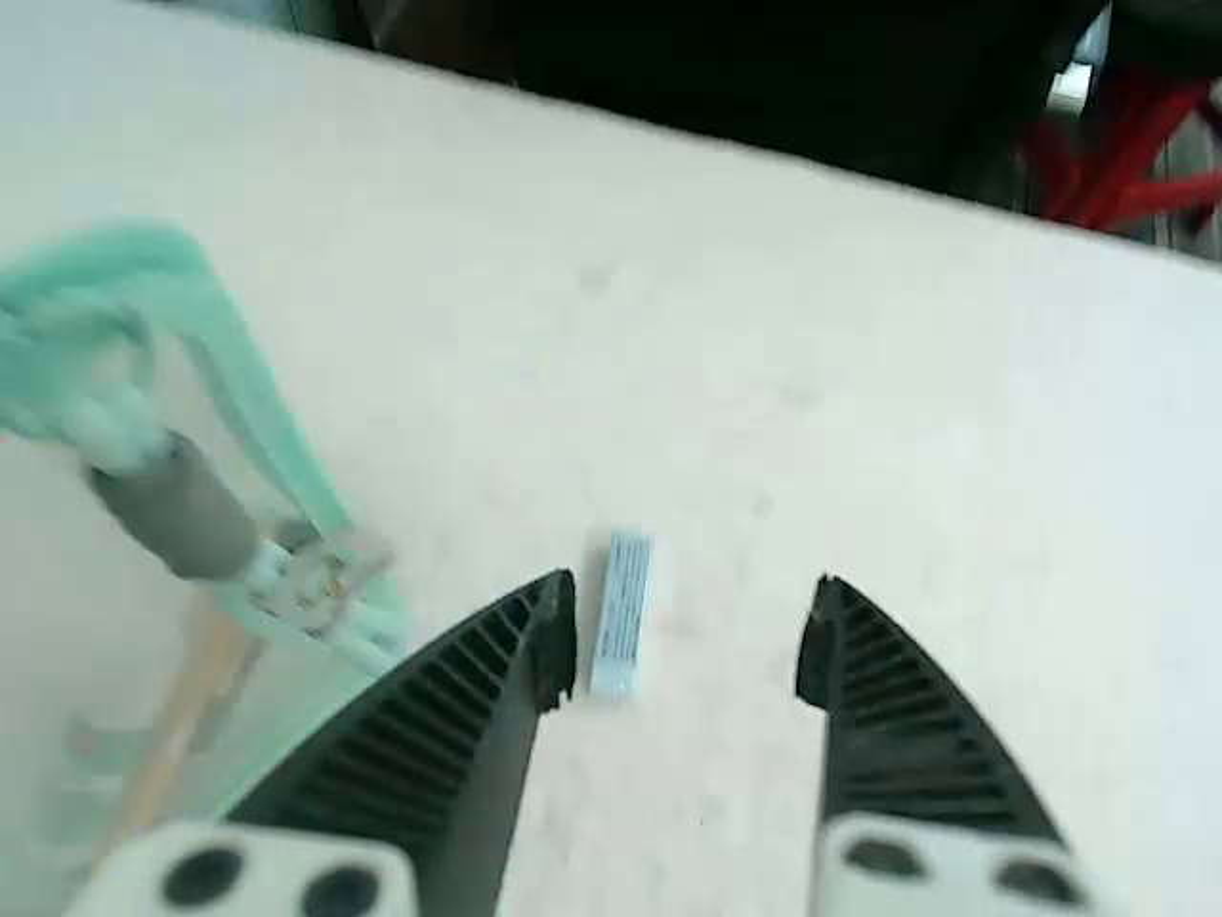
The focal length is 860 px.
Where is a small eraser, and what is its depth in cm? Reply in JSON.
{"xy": [623, 610], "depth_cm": 33.4}
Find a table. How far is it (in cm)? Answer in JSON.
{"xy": [858, 342], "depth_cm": 41.0}
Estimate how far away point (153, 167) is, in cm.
43.8
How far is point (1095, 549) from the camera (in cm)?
36.7
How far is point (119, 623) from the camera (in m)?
0.331
